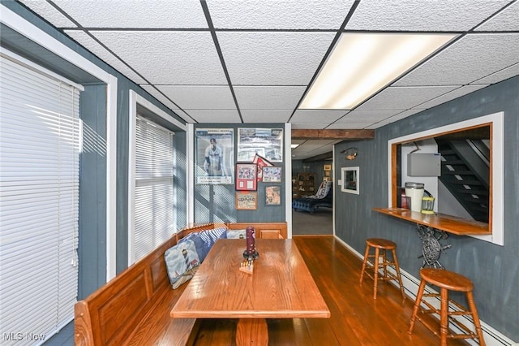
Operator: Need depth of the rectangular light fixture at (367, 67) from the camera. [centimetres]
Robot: approx. 167.4 centimetres
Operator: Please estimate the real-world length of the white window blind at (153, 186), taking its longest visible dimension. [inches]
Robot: approx. 52.5 inches
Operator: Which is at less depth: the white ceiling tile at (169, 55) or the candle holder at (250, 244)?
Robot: the white ceiling tile
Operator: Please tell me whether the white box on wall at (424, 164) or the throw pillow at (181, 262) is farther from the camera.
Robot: the white box on wall
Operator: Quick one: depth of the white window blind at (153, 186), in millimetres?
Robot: approx. 2559 millimetres
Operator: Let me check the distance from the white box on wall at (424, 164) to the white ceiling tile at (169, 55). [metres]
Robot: approx. 3.014 metres
